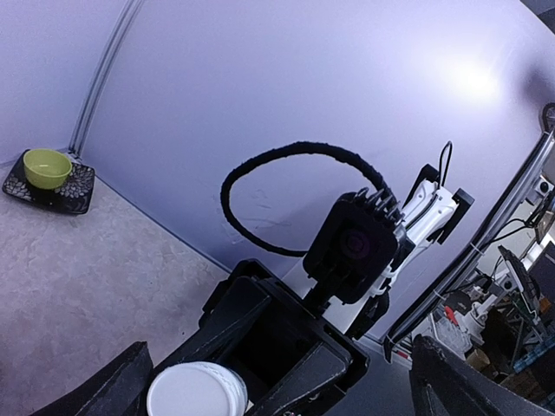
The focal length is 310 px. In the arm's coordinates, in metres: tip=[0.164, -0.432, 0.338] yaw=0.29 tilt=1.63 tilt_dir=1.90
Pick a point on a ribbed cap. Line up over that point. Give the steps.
Ribbed cap: at (195, 392)
Going straight down, the gripper lands at: (250, 392)
Offset right in the picture ~ -0.023 m
Offset up in the picture ~ -0.015 m
Picture right, in the arm's axes = (cos(yaw), sin(yaw)) = (cos(0.29), sin(0.29)) = (0.958, 0.286)
Picture up, in the arm's axes = (-sin(yaw), cos(yaw)) = (-0.286, 0.958)
Move = offset right * picture right + offset up * picture up = -0.023 * (0.958, 0.286) + (-0.015) * (-0.286, 0.958) = (-0.018, -0.021) m
Goal = tip + move = (0.164, -0.432) + (-0.018, -0.021) = (0.146, -0.453) m
Distance to move = sqrt((-0.018)**2 + (-0.021)**2) = 0.028 m
Lined up to begin with (within 0.02 m)? 0.028 >= 0.02, so no
